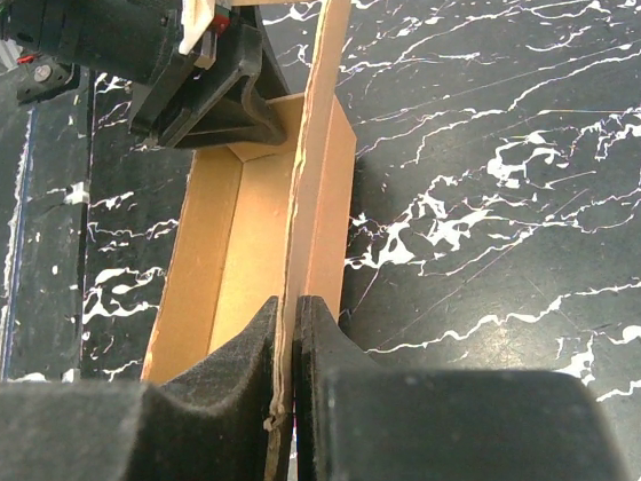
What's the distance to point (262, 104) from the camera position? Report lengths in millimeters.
256 mm.
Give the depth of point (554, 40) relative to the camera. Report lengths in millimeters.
303 mm.
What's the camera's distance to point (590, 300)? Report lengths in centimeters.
24.3 cm.
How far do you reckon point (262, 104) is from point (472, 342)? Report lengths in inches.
7.0 in.
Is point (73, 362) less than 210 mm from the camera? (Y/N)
N.
